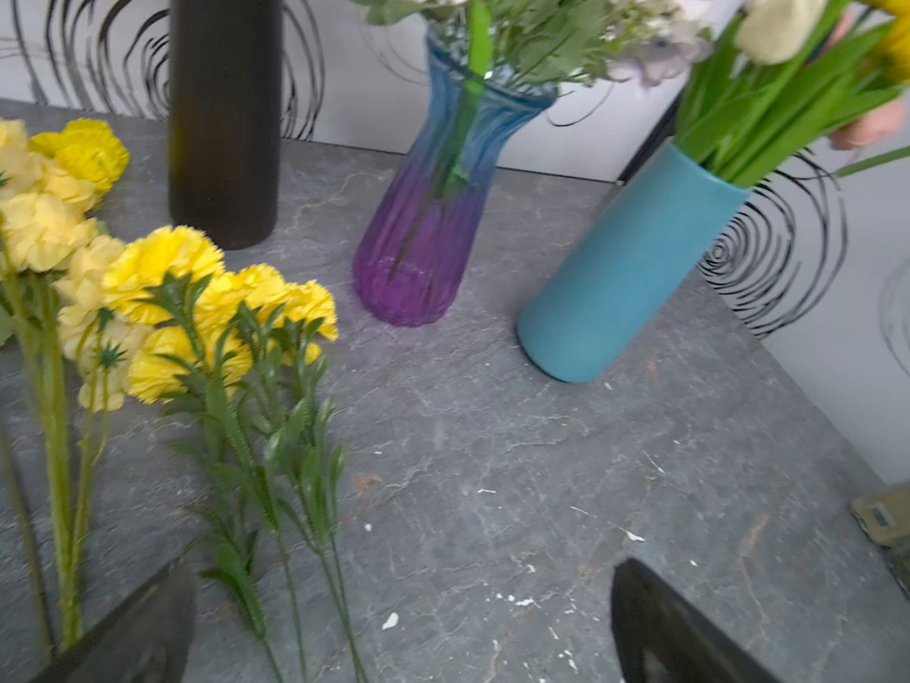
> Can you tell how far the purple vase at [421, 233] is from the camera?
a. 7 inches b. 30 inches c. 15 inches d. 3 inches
c. 15 inches
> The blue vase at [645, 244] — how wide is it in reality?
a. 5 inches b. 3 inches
b. 3 inches
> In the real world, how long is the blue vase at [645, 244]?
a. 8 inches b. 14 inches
a. 8 inches
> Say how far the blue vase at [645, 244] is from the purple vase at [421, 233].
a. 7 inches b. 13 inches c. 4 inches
a. 7 inches
